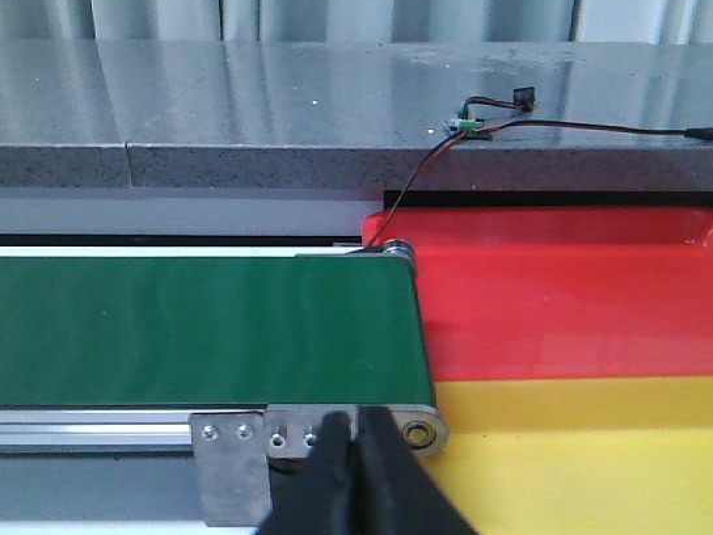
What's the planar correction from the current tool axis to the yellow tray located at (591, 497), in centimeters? It's 11.7 centimeters to the right and 14.5 centimeters down in the gripper's frame.
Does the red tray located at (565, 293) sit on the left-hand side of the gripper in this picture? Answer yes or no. No.
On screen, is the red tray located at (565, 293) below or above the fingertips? In the picture, the red tray located at (565, 293) is above the fingertips.
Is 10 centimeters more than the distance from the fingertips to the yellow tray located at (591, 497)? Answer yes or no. No.
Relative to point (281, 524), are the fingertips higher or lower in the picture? In the picture, the fingertips appear higher than point (281, 524).
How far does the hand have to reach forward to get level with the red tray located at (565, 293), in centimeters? Something like 37.8 centimeters.
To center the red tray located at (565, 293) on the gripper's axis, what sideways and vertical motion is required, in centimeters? The in-plane displacement from the gripper axis to the red tray located at (565, 293) amounts to 16.3 centimeters to the right and 11.5 centimeters down.
